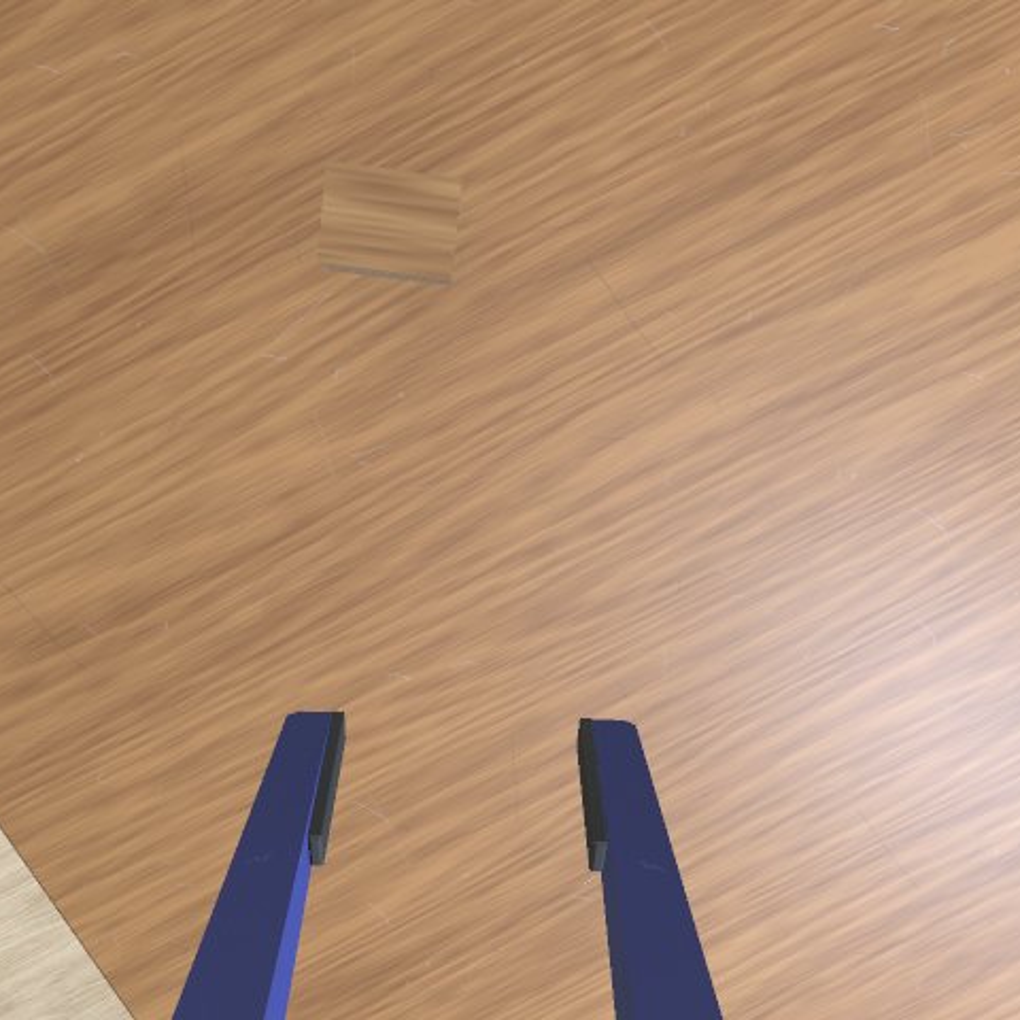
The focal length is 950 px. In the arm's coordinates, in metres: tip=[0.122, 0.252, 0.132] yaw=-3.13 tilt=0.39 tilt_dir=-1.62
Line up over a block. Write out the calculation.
Block: at (389, 222)
Where the gripper would land: (456, 528)
Offset right in the picture ≈ -0.019 m
Offset up in the picture ≈ 0.081 m
Picture right, in the arm's axes = (cos(yaw), sin(yaw)) = (cos(-3.13), sin(-3.13)) = (-1.000, -0.012)
Picture up, in the arm's axes = (-sin(yaw), cos(yaw)) = (0.012, -1.000)
Move = offset right × picture right + offset up × picture up = -0.019 × (-1.000, -0.012) + 0.081 × (0.012, -1.000) = (0.020, -0.081) m
Goal = tip + move = (0.122, 0.252) + (0.020, -0.081) = (0.142, 0.171) m
Length of the move = √(0.020² + (-0.081)²) = 0.083 m
Lined up before moving (within 0.02 m)? 0.083 ≥ 0.02, so no
